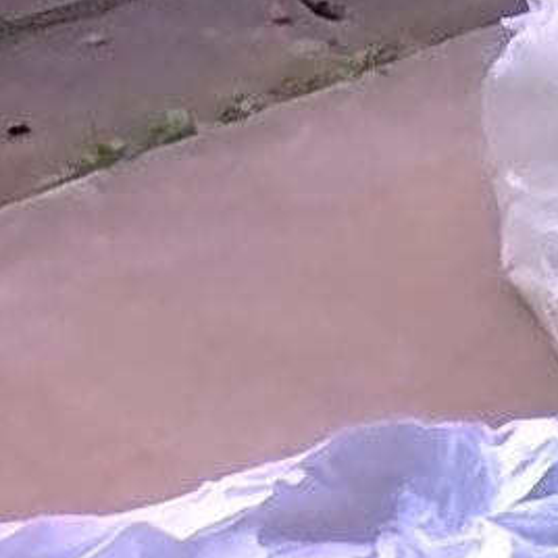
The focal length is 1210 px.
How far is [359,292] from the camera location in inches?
50.17

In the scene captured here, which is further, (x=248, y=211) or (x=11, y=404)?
(x=248, y=211)

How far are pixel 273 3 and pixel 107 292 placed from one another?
30.56 inches

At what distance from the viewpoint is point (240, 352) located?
119.1 centimetres

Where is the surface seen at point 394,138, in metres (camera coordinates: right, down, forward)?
(0.145, -0.176, 1.515)

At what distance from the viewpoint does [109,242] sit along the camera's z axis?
54.39 inches

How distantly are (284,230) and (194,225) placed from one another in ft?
0.34

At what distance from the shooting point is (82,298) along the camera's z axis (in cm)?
128.7

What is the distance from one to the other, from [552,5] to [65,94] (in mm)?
675

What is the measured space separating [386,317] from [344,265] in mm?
94

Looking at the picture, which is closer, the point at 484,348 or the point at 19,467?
the point at 19,467

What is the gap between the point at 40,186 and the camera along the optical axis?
4.870 feet

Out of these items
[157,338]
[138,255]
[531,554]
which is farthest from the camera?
[138,255]

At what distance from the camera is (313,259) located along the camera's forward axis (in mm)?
1317

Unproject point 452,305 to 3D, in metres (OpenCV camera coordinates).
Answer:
(0.183, 0.027, 1.264)

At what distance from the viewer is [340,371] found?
1175 mm

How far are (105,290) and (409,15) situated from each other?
2.792 feet

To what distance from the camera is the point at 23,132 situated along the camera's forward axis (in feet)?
5.25

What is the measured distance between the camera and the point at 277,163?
1.49 meters

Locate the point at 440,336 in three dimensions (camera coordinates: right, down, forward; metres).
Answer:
(0.165, 0.059, 1.229)

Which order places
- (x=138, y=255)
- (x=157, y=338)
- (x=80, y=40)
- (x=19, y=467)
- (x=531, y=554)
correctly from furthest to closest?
(x=80, y=40)
(x=138, y=255)
(x=157, y=338)
(x=19, y=467)
(x=531, y=554)

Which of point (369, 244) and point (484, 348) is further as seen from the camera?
point (369, 244)

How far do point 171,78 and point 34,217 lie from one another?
1.120 feet
